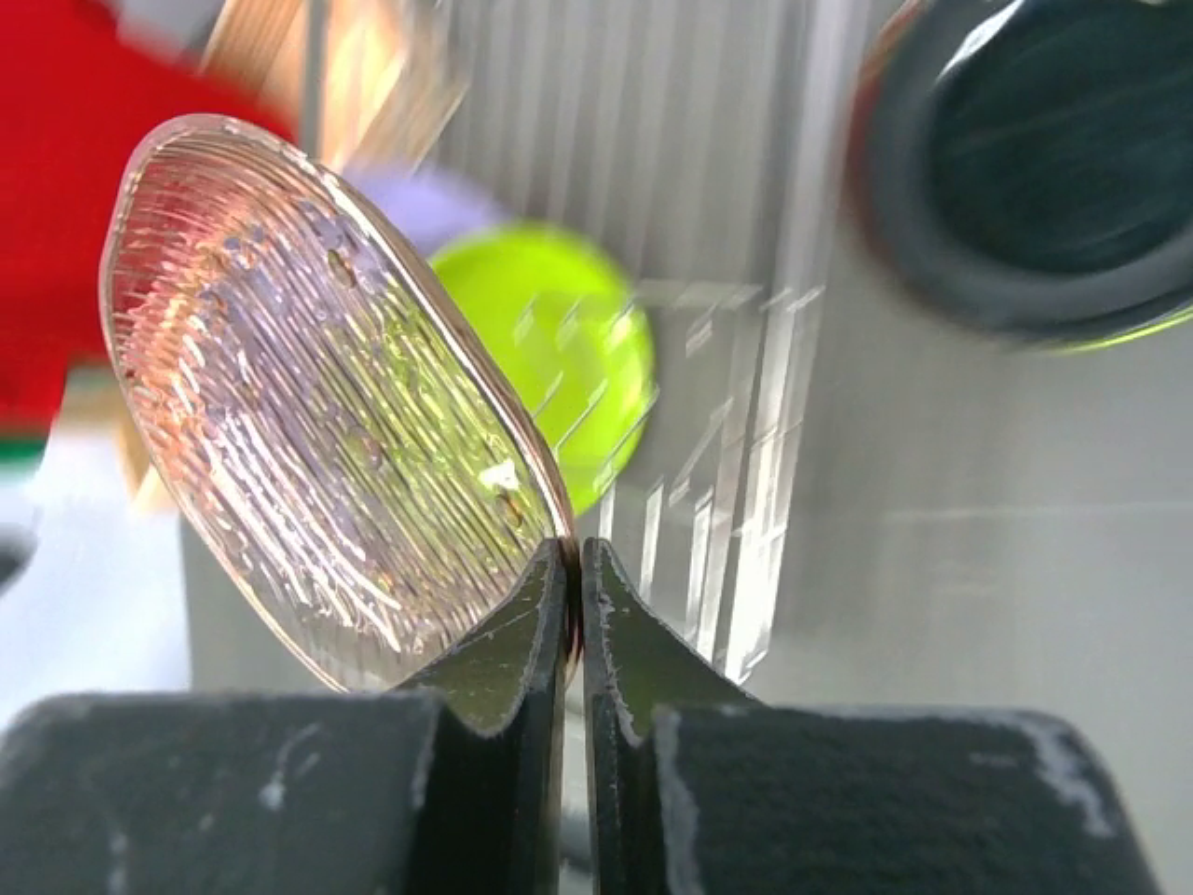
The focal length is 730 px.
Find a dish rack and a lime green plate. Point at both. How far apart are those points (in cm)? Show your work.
Dish rack: pixel (668, 129), depth ≈ 39.6 cm
Lime green plate: pixel (545, 299), depth ≈ 35.8 cm
Offset in the image plane ≈ 12.0 cm
Depth offset = 39.6 − 35.8 = 3.8 cm
Straight-line distance = √(offset in the image plane² + depth offset²) = √(12.0² + 3.8²) = 12.6 cm
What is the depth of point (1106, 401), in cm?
27.9
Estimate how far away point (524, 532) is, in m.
0.163
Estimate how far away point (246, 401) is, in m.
0.186
